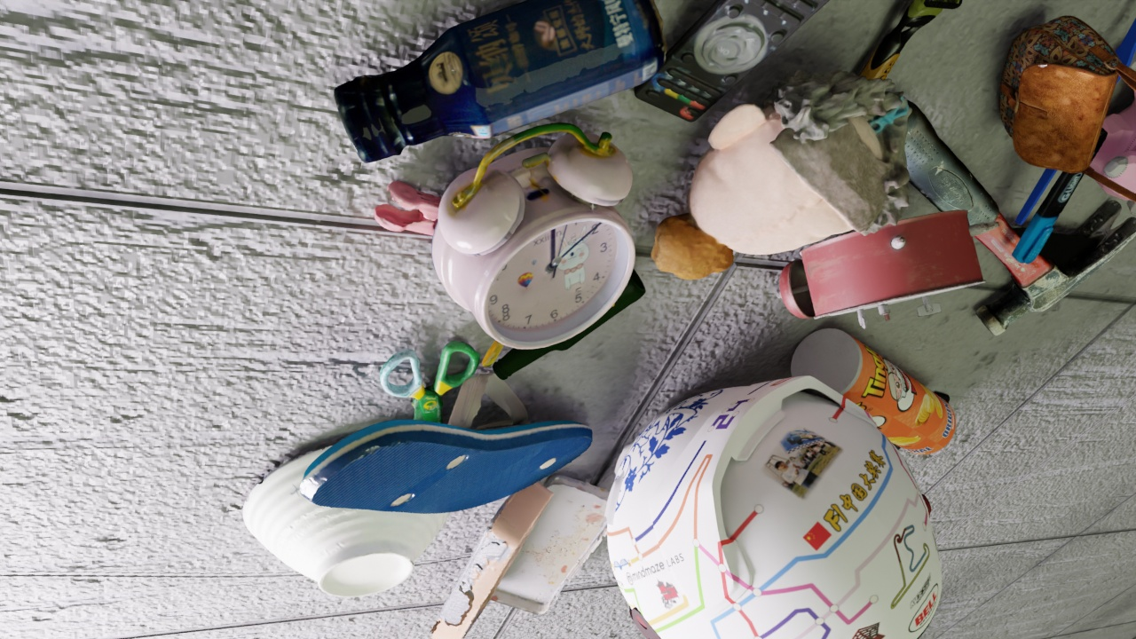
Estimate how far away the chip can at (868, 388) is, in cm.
74.4
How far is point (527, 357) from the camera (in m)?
0.554
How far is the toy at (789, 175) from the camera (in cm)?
49.5
